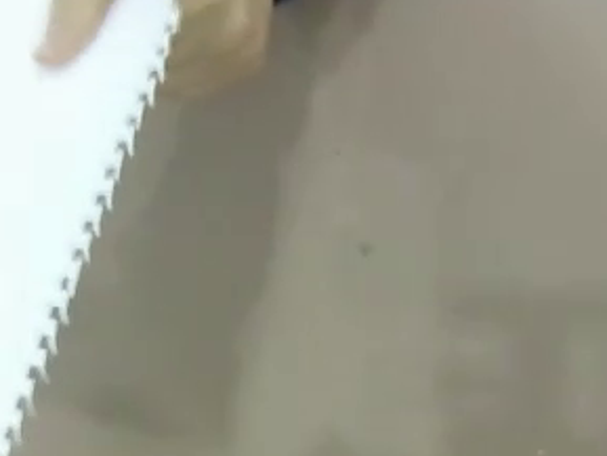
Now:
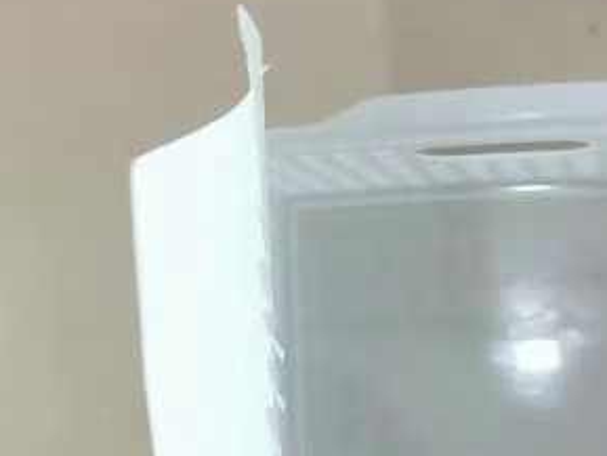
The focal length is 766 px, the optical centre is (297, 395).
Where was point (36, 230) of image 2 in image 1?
[499, 255]
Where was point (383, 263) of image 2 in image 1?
out of view
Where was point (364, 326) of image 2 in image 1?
out of view
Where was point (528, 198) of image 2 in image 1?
out of view
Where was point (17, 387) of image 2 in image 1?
[431, 407]
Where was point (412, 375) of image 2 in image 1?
out of view
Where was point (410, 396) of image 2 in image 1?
out of view
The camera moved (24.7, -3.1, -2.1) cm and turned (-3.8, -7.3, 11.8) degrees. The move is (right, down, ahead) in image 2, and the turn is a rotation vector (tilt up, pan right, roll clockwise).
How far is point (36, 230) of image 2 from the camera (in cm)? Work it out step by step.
Same point in image 1: (499, 255)
Lens distortion: too large to triangulate
Estimated depth ~ 35.2 cm
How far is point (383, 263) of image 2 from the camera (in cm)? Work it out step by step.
Same point in image 1: out of view, so can't triangulate
Estimated depth ~ 28.7 cm
